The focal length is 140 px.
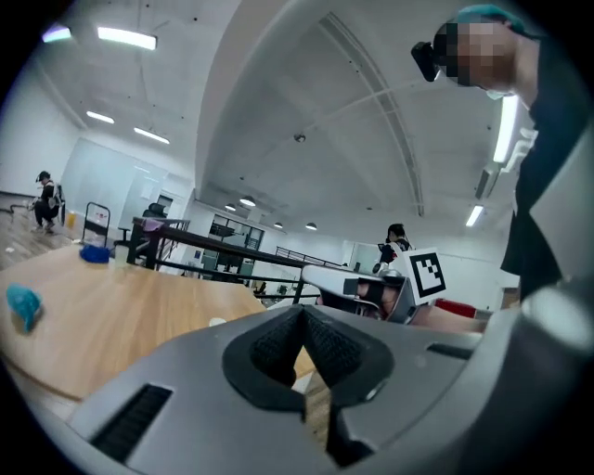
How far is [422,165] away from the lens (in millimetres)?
2189

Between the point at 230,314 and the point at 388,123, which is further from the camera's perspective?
the point at 388,123

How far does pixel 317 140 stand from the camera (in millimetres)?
2683

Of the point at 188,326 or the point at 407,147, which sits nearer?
the point at 188,326

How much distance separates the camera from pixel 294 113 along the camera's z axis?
7.052 feet

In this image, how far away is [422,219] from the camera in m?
4.08

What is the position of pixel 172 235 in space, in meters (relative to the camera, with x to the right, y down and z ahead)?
(-0.853, 0.002, 0.739)

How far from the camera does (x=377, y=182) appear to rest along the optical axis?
3437mm

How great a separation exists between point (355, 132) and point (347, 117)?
360 mm

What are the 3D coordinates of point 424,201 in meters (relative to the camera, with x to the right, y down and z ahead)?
(3.708, -0.990, 3.311)

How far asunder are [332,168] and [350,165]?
0.49 m

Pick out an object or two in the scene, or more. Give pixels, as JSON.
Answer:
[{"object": "teal trash", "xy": [23, 304]}]

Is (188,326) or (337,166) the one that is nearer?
(188,326)

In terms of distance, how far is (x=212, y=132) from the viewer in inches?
52.49

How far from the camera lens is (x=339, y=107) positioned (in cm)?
178.6

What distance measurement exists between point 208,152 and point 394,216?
601.6 centimetres

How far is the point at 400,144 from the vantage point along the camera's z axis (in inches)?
77.88

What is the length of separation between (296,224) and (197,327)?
23.020 ft
